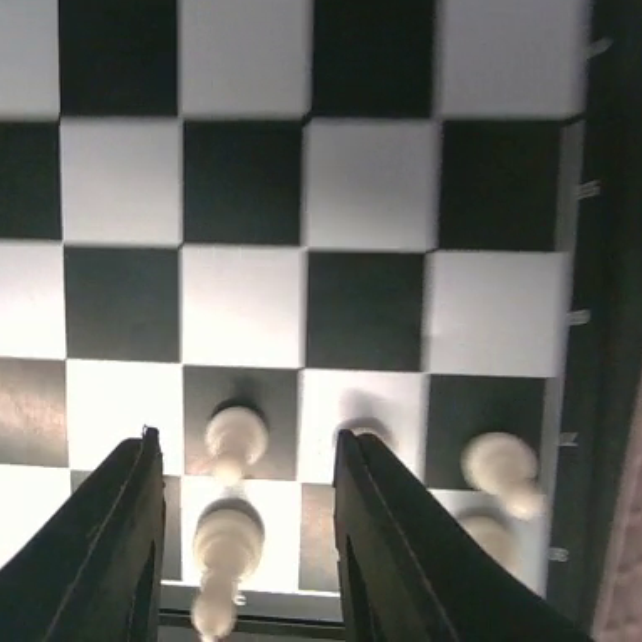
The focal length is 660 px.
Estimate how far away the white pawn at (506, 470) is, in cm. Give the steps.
Physical size ≈ 2.3 cm
Edges: (469, 443), (545, 499)
Apparent size = √((545 - 469)² + (499 - 443)²) = 94 px
Depth = focal length · physical size / apparent size = 660 · 2.3 / 94 = 16.1 cm
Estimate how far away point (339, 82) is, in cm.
16.0
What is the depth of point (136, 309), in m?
0.173
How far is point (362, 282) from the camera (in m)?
0.166
